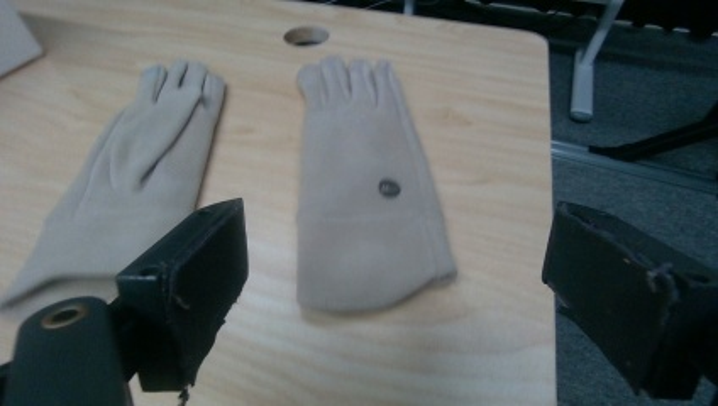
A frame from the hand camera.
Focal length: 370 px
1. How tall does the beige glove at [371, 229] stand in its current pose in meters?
0.019m
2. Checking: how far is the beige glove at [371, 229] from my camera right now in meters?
0.215m
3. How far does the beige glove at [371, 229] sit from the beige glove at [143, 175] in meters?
0.158m
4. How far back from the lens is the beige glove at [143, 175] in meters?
0.245m
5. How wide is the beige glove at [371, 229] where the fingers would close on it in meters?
0.083m
